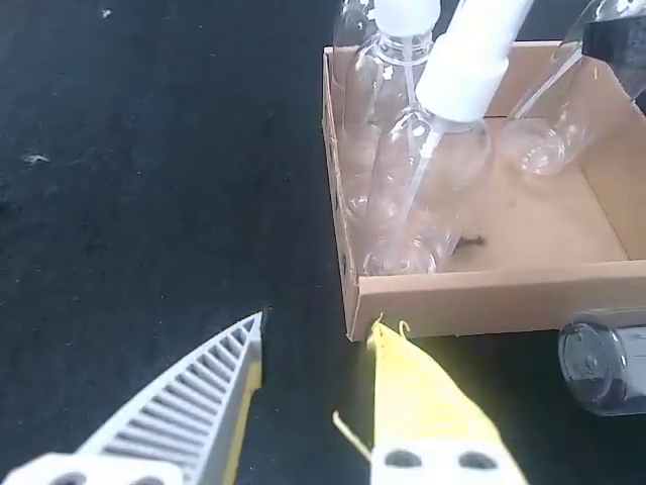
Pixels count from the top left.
**Can you tell if the surface at (319, 338) is closer to the camera than the surface at (154, 58)? Return a boolean.**
True

**How far from the camera would you say the surface at (337, 240) is?**
Approximately 9.4 inches

**Distance of the surface at (32, 413) from the lens?**
Approximately 7.7 inches

**Please report the distance between the lens and the surface at (322, 391).**
Approximately 8.0 inches

**How far does the surface at (76, 371) lie from the point of view of this shot?**
Approximately 8.1 inches

